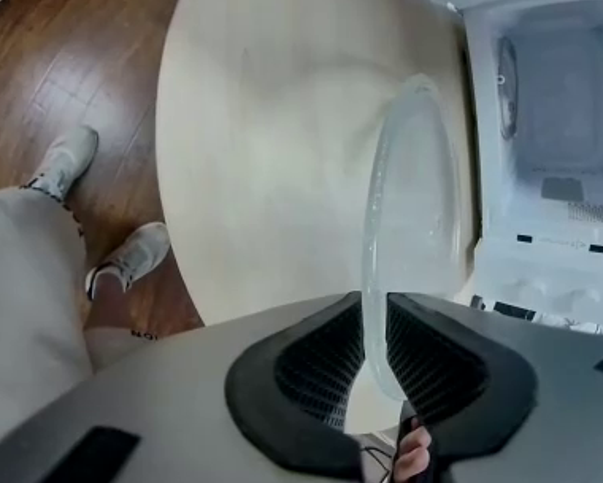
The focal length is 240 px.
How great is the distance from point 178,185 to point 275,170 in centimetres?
4.7

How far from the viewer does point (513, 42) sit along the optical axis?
21.7cm

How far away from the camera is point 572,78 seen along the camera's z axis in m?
0.182

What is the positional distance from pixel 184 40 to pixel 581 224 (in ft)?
1.391

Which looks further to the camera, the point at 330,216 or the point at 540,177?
the point at 540,177

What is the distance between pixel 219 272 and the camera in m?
0.125

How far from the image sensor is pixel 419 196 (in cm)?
20.0

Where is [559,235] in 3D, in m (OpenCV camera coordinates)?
(0.328, 0.017, 0.203)

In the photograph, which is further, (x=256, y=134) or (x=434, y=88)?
(x=434, y=88)

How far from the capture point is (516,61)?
0.238 m

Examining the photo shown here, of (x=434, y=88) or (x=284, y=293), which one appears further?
(x=434, y=88)

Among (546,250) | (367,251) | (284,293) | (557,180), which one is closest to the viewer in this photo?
(284,293)

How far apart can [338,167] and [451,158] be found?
0.176 meters

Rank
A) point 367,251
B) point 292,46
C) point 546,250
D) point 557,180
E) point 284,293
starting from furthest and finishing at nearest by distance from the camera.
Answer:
1. point 557,180
2. point 546,250
3. point 367,251
4. point 284,293
5. point 292,46

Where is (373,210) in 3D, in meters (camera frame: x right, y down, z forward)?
(0.051, -0.021, 0.167)

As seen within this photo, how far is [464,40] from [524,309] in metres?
0.419

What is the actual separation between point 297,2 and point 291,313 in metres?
0.159

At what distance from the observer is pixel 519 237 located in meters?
0.252

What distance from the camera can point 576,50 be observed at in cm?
14.4

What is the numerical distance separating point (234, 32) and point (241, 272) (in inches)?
4.66

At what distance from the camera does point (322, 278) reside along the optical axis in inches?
6.42

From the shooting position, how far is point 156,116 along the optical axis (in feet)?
0.294

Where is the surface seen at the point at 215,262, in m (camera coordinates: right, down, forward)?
(-0.042, 0.011, 0.122)
